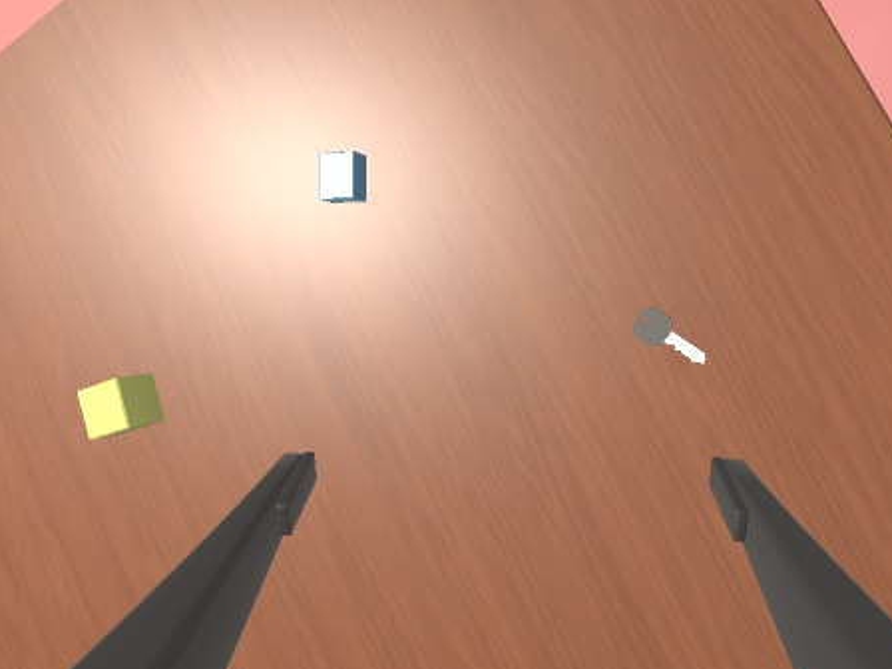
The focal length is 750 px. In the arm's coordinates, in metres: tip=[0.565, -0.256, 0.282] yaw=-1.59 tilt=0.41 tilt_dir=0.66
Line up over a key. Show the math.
Key: at (664, 333)
Going straight down, the gripper lands at: (637, 364)
Gap right in the picture ≈ 0.014 m
Gap up in the picture ≈ 0.017 m
Picture right, in the arm's axes = (cos(yaw), sin(yaw)) = (cos(-1.59), sin(-1.59)) = (-0.019, -1.000)
Picture up, in the arm's axes = (-sin(yaw), cos(yaw)) = (1.000, -0.019)
Move = gap right × picture right + gap up × picture up = 0.014 × (-0.019, -1.000) + 0.017 × (1.000, -0.019) = (0.017, -0.014) m
Target = tip + move = (0.565, -0.256) + (0.017, -0.014) = (0.582, -0.270) m
Distance to move = √(0.017² + (-0.014)²) = 0.022 m
Lined up already (within 0.02 m)? 0.022 ≥ 0.02, so no
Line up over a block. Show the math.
Block: at (343, 176)
Going straight down, the gripper lands at: (637, 364)
Gap right in the picture ≈ -0.167 m
Gap up in the picture ≈ 0.103 m
Picture right, in the arm's axes = (cos(yaw), sin(yaw)) = (cos(-1.59), sin(-1.59)) = (-0.019, -1.000)
Picture up, in the arm's axes = (-sin(yaw), cos(yaw)) = (1.000, -0.019)
Move = gap right × picture right + gap up × picture up = -0.167 × (-0.019, -1.000) + 0.103 × (1.000, -0.019) = (0.106, 0.165) m
Target = tip + move = (0.565, -0.256) + (0.106, 0.165) = (0.671, -0.091) m
Distance to move = √(0.106² + 0.165²) = 0.196 m
Lined up already (within 0.02 m)? 0.196 ≥ 0.02, so no
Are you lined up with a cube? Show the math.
Cube: at (120, 405)
Going straight down, the gripper lands at: (637, 364)
Gap right in the picture ≈ -0.308 m
Gap up in the picture ≈ -0.034 m
Picture right, in the arm's axes = (cos(yaw), sin(yaw)) = (cos(-1.59), sin(-1.59)) = (-0.019, -1.000)
Picture up, in the arm's axes = (-sin(yaw), cos(yaw)) = (1.000, -0.019)
Move = gap right × picture right + gap up × picture up = -0.308 × (-0.019, -1.000) + (-0.034) × (1.000, -0.019) = (-0.028, 0.309) m
Target = tip + move = (0.565, -0.256) + (-0.028, 0.309) = (0.537, 0.053) m
Distance to move = √((-0.028)² + 0.309²) = 0.310 m
Lined up (within 0.02 m)? 0.310 ≥ 0.02, so no
